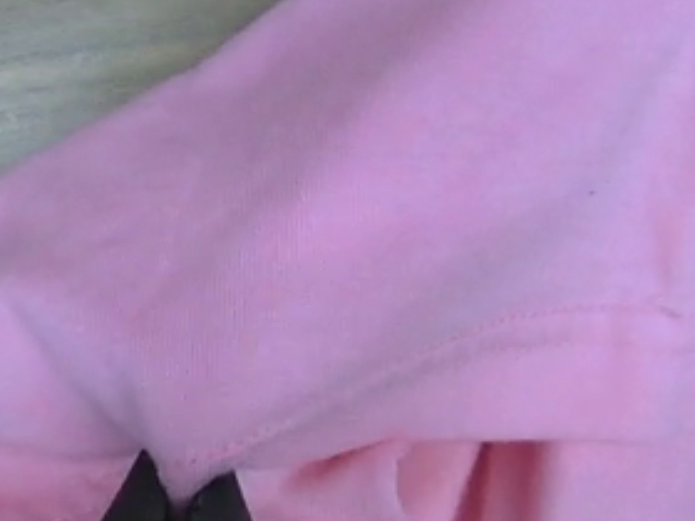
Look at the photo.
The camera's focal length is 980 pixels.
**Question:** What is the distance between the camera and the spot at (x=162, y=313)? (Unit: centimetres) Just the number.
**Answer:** 14.5

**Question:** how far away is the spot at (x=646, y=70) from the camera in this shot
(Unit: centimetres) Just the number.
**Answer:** 16.3

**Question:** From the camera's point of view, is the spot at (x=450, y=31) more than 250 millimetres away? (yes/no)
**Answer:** No.

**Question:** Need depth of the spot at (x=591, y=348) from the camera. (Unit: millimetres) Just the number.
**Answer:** 172

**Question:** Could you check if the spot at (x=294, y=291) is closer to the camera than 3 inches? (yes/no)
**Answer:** No.

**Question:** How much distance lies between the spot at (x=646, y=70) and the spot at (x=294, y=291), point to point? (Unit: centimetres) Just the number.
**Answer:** 6.7

